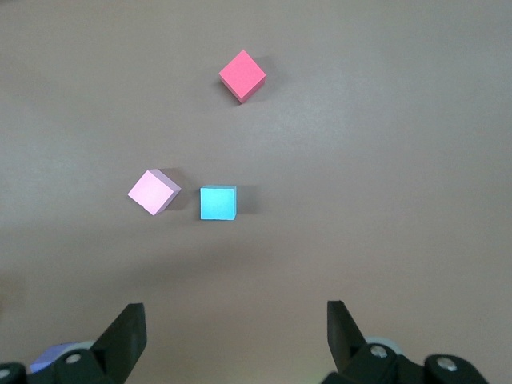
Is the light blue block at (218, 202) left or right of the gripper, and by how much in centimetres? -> 5.8 centimetres left.
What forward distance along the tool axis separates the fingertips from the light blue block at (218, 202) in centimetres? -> 40.5 centimetres.
